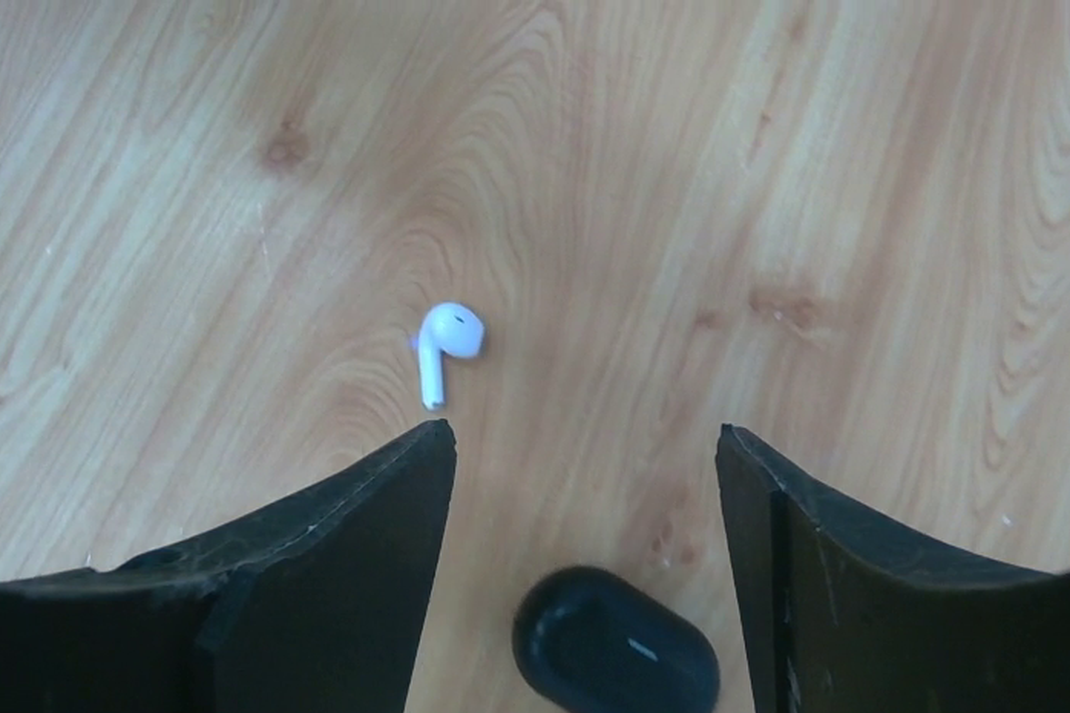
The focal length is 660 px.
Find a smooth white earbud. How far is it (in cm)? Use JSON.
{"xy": [452, 328], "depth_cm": 19.8}
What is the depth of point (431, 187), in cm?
20.5
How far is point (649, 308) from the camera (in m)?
0.219
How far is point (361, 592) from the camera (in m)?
0.095
